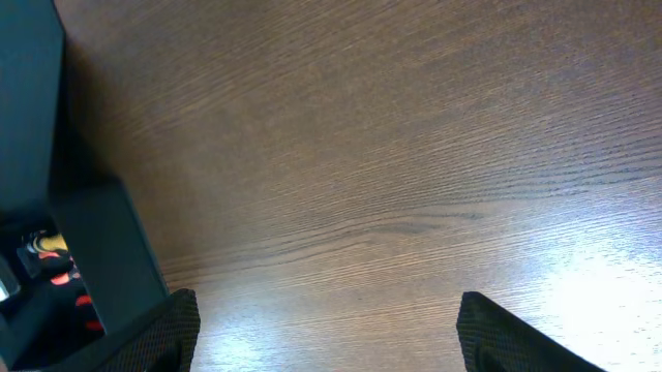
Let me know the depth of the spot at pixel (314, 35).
11.1 in.
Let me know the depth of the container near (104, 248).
13.6 in.
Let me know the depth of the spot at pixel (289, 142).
12.3 in.
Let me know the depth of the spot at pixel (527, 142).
10.1 in.
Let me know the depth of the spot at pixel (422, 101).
10.7 in.
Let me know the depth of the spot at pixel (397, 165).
11.4 in.
